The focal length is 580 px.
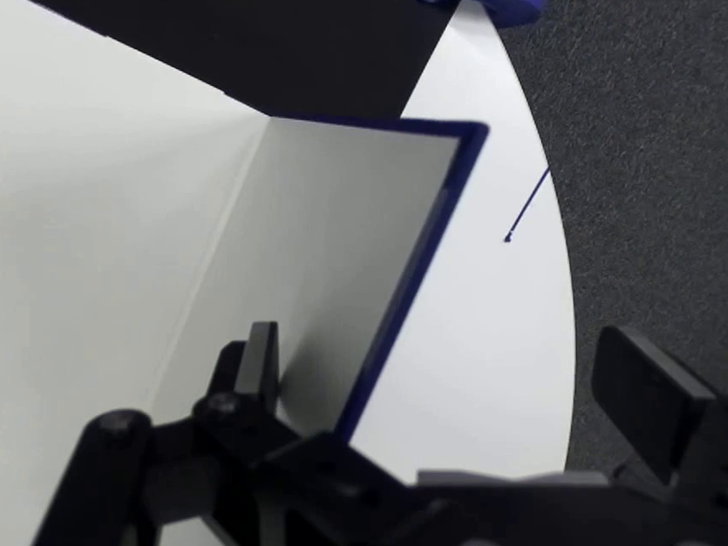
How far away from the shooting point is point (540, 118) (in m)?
1.350

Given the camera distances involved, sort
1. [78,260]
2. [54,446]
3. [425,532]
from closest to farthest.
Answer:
[425,532], [78,260], [54,446]

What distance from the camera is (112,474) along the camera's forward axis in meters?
0.091

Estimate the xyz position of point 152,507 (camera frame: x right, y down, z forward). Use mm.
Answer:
(-38, 42, 101)

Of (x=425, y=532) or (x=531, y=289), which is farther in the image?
(x=531, y=289)

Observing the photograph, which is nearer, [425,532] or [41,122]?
[425,532]

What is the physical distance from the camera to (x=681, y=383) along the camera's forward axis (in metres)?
0.128

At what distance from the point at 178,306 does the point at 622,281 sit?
63.10 inches

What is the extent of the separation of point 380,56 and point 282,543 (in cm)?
28.4

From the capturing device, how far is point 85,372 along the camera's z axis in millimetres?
292

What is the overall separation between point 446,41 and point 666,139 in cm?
144.0

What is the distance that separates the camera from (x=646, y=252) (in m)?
1.691

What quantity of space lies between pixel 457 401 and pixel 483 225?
0.137 metres

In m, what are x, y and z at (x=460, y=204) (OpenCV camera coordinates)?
(0.062, -0.045, 0.385)

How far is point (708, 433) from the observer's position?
106 millimetres

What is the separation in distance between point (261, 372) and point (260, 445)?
3.0 centimetres

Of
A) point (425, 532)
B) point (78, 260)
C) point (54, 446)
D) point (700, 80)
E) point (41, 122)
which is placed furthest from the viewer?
point (700, 80)

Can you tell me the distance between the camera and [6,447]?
0.286m

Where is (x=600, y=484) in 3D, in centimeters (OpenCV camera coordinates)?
(3.6, 3.3, 9.3)

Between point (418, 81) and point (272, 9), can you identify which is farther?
point (418, 81)

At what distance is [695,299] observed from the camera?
188.8cm

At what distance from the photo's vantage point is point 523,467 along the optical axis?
1.672ft

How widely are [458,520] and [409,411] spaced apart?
35.5cm
